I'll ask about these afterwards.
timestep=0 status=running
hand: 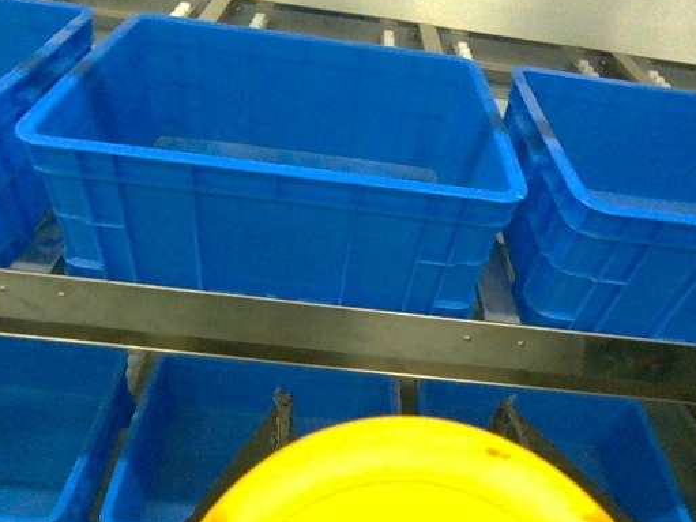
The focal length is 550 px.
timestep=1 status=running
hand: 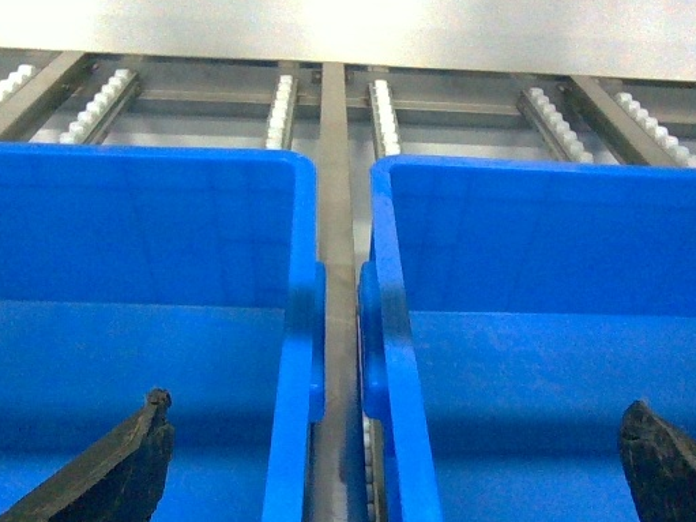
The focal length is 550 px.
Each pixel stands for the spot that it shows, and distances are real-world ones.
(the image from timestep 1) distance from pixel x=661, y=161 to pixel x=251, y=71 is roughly 69.7 cm
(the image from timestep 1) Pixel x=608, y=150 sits 92.9 cm from the camera.
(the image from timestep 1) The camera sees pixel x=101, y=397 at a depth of 43.1 cm.
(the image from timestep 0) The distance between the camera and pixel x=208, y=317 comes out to 54.1 cm.
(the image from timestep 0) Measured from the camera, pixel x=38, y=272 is 51.9 cm away.
